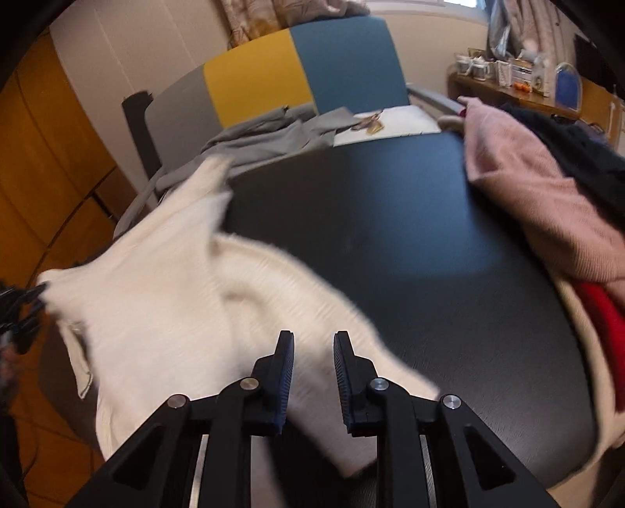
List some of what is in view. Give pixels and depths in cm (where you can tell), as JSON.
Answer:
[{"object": "grey garment", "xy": [269, 136], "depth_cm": 73.4}, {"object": "cream knitted sweater", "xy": [167, 305]}, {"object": "dark round counter", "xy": [429, 242], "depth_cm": 23.8}]

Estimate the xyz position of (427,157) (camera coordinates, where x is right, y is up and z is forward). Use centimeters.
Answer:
(19.4, 19.6, 33.6)

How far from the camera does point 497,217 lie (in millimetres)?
227

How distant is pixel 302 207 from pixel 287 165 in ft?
0.543

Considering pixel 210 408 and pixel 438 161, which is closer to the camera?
pixel 210 408

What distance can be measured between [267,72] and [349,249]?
0.872m

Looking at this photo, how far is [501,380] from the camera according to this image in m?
0.136

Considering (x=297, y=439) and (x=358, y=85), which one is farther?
(x=358, y=85)

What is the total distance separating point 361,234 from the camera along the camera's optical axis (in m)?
0.273

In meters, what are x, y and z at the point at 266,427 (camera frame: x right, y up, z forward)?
(-0.014, -0.048, 0.064)

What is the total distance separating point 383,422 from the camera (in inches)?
2.44

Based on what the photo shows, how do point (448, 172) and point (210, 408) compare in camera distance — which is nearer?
point (210, 408)

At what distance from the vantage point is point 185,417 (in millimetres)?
59

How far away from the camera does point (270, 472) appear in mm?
147

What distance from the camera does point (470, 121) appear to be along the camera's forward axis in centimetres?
29.0

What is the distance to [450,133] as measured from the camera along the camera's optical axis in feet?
1.229

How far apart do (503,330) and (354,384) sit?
0.174 m

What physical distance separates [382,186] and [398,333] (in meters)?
0.217
